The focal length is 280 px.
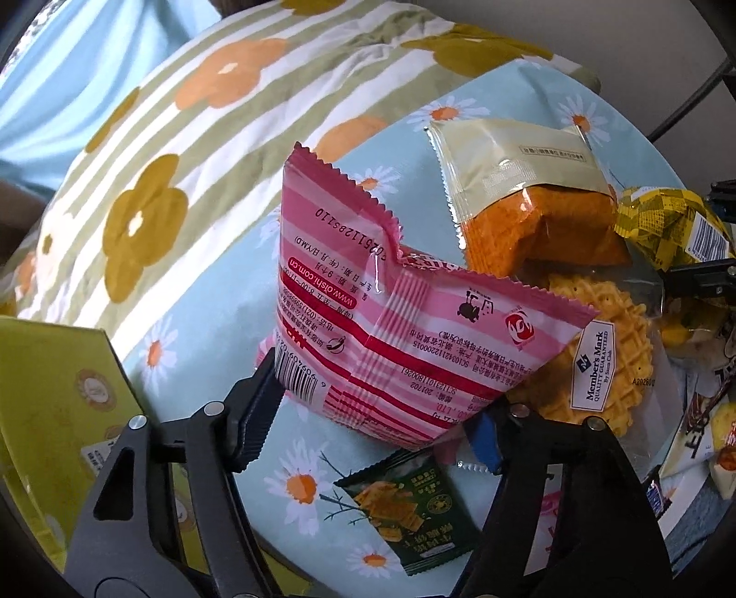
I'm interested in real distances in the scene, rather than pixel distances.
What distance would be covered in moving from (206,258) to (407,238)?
1.087 ft

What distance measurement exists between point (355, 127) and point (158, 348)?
33.7cm

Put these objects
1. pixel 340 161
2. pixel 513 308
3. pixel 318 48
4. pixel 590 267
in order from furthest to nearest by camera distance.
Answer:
1. pixel 318 48
2. pixel 340 161
3. pixel 590 267
4. pixel 513 308

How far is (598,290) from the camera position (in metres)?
0.105

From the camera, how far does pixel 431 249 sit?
0.496 feet

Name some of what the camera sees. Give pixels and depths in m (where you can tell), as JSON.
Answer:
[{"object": "wrapped waffle", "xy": [602, 354], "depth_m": 0.092}, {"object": "small dark green packet", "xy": [414, 505], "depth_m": 0.110}, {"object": "pink striped snack bag", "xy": [396, 322], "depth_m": 0.077}, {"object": "yellow-green box", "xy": [49, 413]}, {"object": "daisy-print cloth", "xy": [198, 332], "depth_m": 0.158}, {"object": "tan-and-orange cake pack", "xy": [529, 197], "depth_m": 0.102}]

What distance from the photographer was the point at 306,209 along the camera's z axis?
0.081 metres

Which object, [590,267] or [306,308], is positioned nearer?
[306,308]

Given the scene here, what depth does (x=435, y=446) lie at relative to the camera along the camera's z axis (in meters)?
0.118

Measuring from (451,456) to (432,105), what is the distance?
0.791 ft

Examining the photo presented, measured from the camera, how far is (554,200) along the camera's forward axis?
0.325 ft

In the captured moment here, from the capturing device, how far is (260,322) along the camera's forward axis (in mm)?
153

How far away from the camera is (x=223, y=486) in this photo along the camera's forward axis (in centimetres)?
4.5

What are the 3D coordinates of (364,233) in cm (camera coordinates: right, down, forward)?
(-0.1, -1.4, 8.0)

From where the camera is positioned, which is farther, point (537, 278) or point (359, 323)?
point (537, 278)

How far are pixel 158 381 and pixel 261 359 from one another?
0.307 ft

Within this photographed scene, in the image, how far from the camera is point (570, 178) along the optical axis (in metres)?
0.101

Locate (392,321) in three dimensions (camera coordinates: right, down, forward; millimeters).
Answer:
(7, 11, 77)
